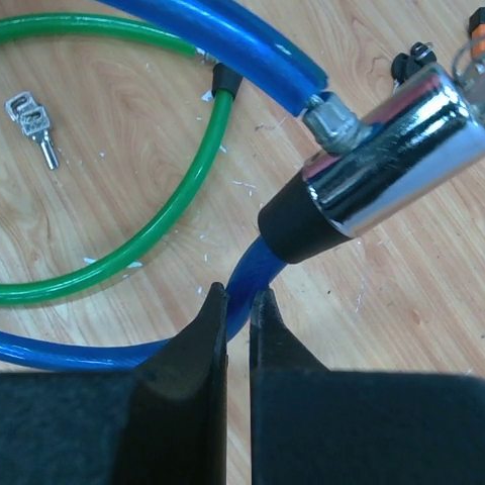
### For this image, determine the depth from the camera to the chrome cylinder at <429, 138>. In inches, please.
3.5

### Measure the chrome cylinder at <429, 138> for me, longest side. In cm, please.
3.7

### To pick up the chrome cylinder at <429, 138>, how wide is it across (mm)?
21

